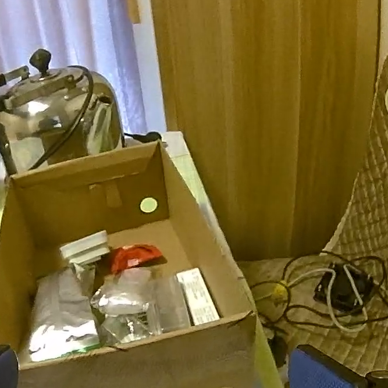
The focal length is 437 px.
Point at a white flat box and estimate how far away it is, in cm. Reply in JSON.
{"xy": [86, 249], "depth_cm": 54.1}
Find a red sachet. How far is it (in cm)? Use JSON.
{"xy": [133, 258], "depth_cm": 56.2}
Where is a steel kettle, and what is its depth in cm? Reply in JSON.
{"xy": [57, 121], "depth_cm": 64.0}
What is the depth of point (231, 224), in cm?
105.3
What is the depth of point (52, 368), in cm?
30.6
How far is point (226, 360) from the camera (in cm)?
33.7
